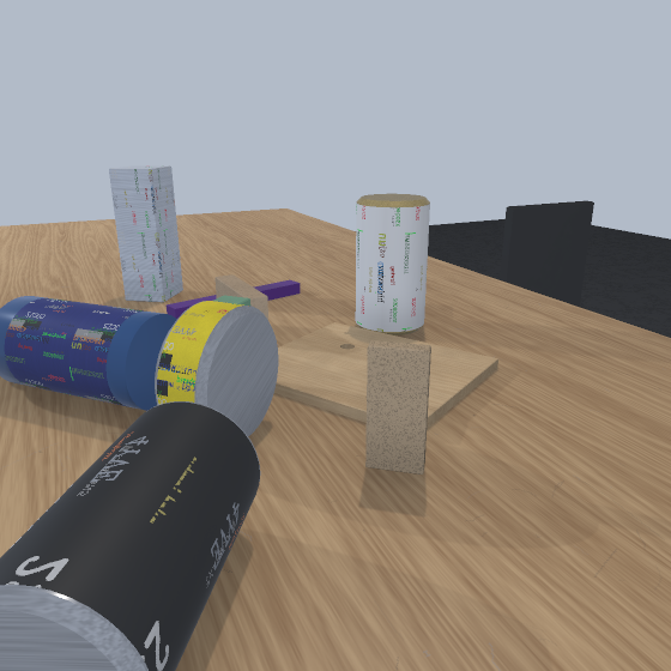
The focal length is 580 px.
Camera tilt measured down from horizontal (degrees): 20
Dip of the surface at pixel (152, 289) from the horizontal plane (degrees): 90
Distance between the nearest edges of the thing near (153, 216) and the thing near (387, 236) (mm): 222
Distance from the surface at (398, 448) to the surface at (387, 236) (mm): 237
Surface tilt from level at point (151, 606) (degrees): 58
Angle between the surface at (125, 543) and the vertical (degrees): 62
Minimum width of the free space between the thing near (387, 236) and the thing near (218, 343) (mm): 170
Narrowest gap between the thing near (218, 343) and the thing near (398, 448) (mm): 74
